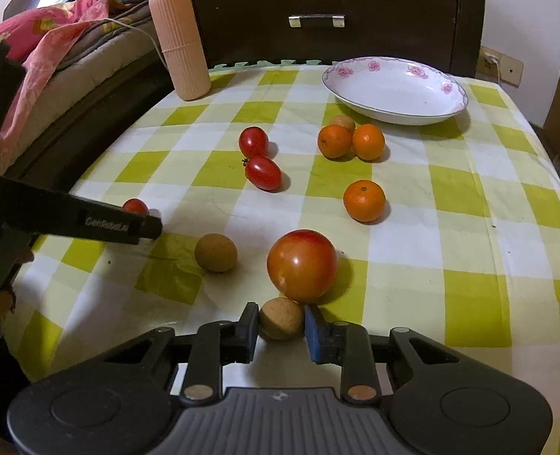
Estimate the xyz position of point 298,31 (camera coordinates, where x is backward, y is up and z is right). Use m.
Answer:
(-0.399, 0.344, 0.033)

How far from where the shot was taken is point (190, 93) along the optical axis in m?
0.383

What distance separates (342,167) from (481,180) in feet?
0.473

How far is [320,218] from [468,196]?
142 millimetres

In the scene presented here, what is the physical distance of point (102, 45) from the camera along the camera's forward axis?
305 mm

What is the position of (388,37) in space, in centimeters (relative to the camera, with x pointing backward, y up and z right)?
(-35.7, 31.8, 17.7)

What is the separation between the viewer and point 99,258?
21.6cm

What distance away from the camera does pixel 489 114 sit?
28.6cm

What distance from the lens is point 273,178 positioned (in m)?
0.233

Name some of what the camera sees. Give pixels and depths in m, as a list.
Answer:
- small tan fruit (281, 318): 0.140 m
- large red-orange tomato (302, 264): 0.154 m

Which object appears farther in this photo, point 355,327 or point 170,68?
point 170,68

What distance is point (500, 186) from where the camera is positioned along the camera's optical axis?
0.693 ft

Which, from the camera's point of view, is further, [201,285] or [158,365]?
[201,285]

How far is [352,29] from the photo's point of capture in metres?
0.368

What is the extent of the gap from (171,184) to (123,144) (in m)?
0.156

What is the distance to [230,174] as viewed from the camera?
10.41 inches

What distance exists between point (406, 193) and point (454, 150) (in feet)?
0.329

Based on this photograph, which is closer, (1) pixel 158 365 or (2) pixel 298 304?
(1) pixel 158 365
